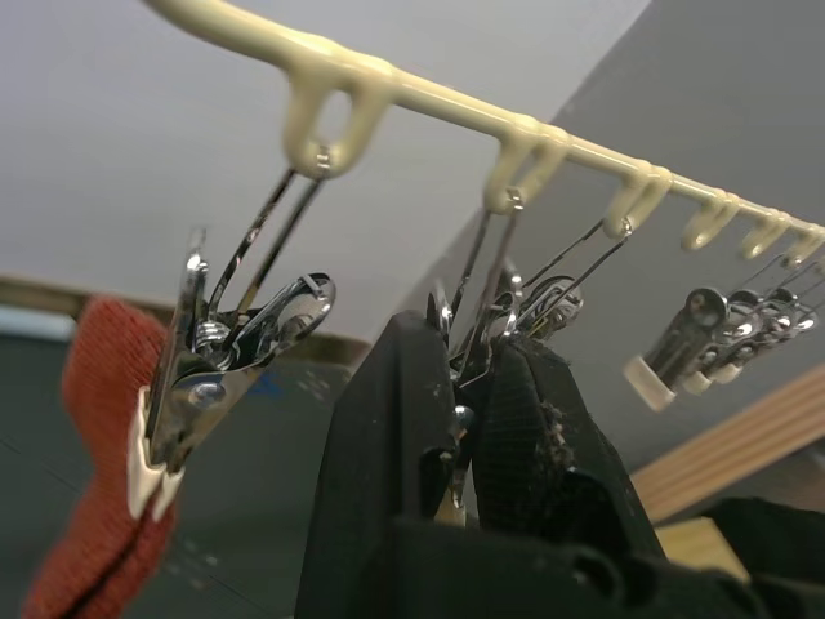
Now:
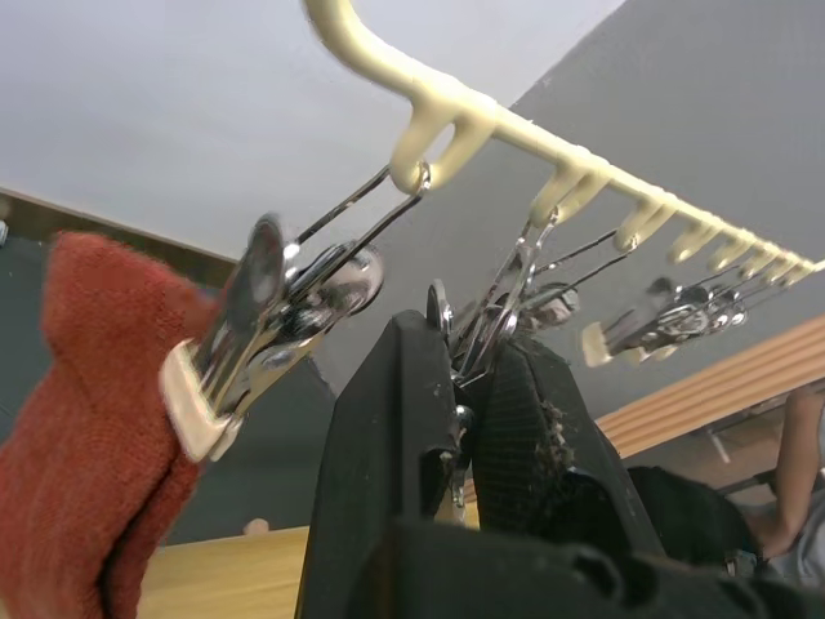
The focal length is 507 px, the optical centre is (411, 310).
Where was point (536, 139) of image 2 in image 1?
moved
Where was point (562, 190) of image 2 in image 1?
moved
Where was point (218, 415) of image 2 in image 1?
moved
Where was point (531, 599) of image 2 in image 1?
on the gripper
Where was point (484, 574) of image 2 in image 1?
on the gripper
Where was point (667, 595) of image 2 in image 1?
on the gripper
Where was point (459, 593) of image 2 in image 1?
on the gripper
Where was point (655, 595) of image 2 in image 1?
on the gripper
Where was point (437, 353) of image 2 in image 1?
on the gripper
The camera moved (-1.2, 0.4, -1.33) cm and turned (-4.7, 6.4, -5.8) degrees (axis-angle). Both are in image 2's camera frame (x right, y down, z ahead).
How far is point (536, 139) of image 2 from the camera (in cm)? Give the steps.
In image 1: it moved, so can't triangulate
Depth ~ 8.3 cm
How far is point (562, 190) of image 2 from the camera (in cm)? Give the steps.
In image 1: it moved, so can't triangulate
Depth ~ 9.3 cm
